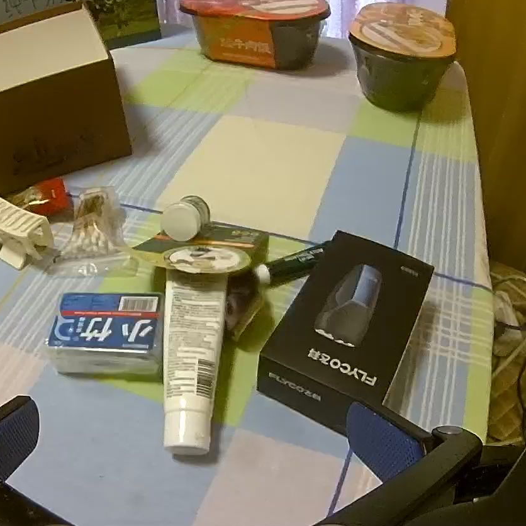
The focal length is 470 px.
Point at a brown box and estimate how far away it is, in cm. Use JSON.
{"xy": [14, 106], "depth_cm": 40.7}
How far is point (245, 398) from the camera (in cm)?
31.0
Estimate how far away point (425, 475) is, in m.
0.071
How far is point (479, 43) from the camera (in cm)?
55.0
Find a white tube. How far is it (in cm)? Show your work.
Position in the image: (195, 297)
Edges: (164, 361), (218, 365)
Span in the image = √((218 − 164)² + (365 − 361)²) = 54 px
Actual span ≈ 3.4 cm
Depth = focal length × actual span / span in the image = 470 × 3.4 / 54 = 29.6 cm
